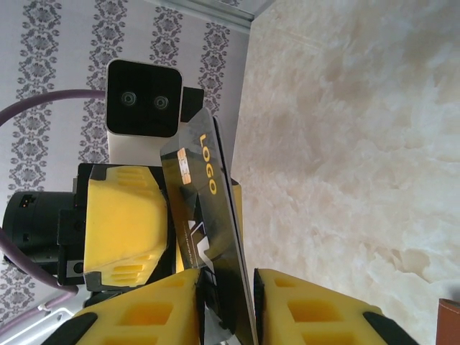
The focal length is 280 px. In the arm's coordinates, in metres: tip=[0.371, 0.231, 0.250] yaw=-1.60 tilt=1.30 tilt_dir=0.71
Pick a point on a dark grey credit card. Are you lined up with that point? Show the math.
Dark grey credit card: at (198, 187)
Spot straight below the gripper: (232, 282)
Error right in the picture ≈ 0.012 m, ignoring height (the point only appears left of the landing spot because of the viewpoint)
Error up in the picture ≈ 0.027 m
Picture right, in the arm's axes = (cos(yaw), sin(yaw)) = (cos(-1.60), sin(-1.60)) = (-0.029, -1.000)
Picture up, in the arm's axes = (-sin(yaw), cos(yaw)) = (1.000, -0.029)
Move = error right × picture right + error up × picture up = 0.012 × (-0.029, -1.000) + 0.027 × (1.000, -0.029) = (0.027, -0.013) m
Target = tip + move = (0.371, 0.231) + (0.027, -0.013) = (0.398, 0.218) m
Distance to move = √(0.027² + (-0.013)²) = 0.030 m
Lined up (within 0.02 m)? 0.030 ≥ 0.02, so no
